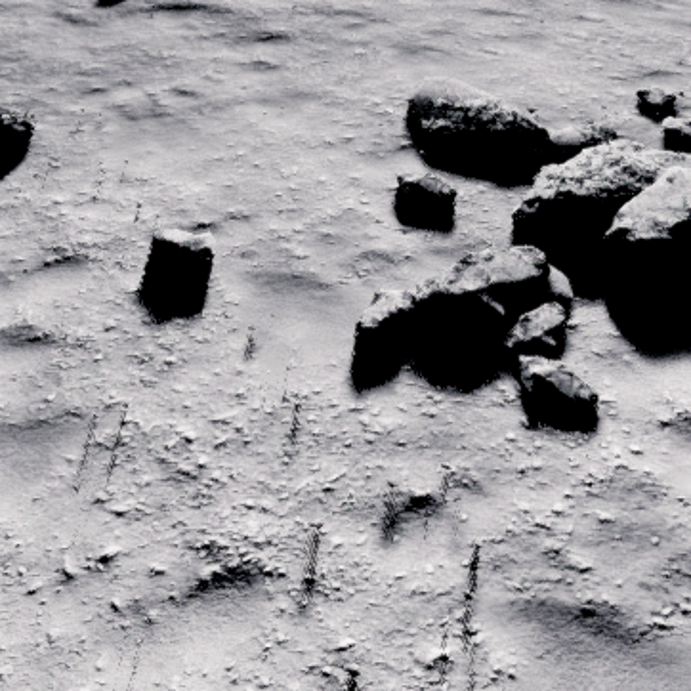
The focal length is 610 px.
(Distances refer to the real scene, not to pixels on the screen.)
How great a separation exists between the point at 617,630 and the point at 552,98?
7565 mm

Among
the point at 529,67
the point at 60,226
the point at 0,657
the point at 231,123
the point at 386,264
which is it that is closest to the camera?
the point at 0,657

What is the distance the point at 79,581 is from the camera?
4206mm

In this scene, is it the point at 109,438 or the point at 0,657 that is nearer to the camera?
the point at 0,657

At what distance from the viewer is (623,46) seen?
9.99 m

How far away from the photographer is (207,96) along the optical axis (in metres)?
9.36

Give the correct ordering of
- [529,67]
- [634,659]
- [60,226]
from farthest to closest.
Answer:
1. [529,67]
2. [60,226]
3. [634,659]

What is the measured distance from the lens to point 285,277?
631 centimetres

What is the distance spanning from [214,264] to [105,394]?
5.89 feet

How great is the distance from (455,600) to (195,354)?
3182 millimetres

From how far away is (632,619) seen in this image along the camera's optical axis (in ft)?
11.5

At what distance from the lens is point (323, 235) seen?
22.1 ft

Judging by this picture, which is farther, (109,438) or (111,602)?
(109,438)

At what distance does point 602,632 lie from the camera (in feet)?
11.4

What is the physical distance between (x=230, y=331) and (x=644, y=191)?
14.5 feet

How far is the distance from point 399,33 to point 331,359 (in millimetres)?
7390

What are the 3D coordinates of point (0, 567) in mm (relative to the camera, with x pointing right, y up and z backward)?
(-2311, -1551, -4355)

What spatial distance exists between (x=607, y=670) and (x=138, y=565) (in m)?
3.16

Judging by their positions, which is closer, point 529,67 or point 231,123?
point 231,123

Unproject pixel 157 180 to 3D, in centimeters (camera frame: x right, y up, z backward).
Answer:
(-213, 185, -794)

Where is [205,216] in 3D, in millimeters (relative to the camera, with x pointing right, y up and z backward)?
(-1453, 1322, -7184)

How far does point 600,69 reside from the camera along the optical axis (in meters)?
9.42

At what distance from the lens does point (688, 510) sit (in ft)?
13.1
